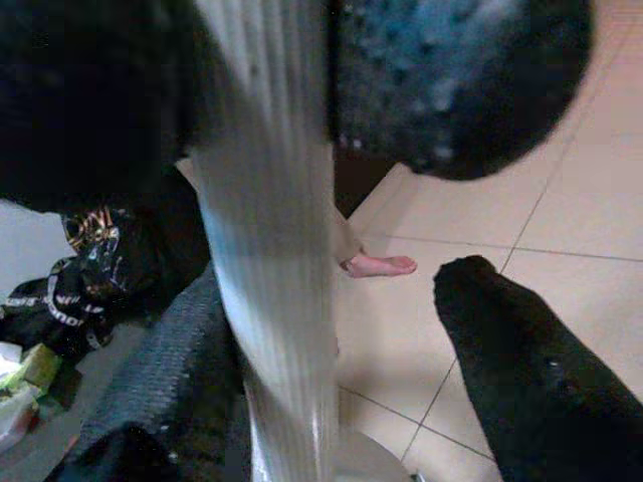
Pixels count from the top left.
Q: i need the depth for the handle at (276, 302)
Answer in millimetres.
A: About 66 mm.
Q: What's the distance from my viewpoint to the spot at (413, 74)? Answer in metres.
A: About 0.052 m.
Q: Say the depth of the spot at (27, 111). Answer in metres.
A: About 0.052 m.
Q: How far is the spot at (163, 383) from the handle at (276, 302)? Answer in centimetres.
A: About 2.0 cm.
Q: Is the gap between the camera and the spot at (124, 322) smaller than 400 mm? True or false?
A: False.
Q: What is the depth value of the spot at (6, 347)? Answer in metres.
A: About 0.816 m.
